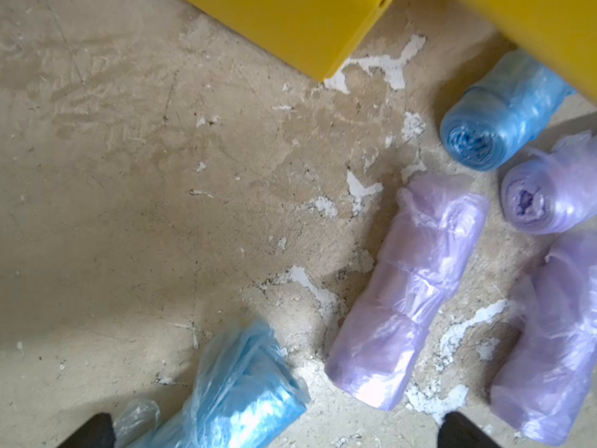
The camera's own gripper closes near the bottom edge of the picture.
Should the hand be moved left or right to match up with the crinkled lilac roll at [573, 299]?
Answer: right
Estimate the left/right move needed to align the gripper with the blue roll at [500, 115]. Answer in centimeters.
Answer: 9.9 cm to the right
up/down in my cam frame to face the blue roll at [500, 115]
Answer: up
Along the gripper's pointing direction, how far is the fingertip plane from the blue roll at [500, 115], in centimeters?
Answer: 9.7 cm
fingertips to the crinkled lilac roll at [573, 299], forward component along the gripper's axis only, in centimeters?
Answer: 7.6 cm
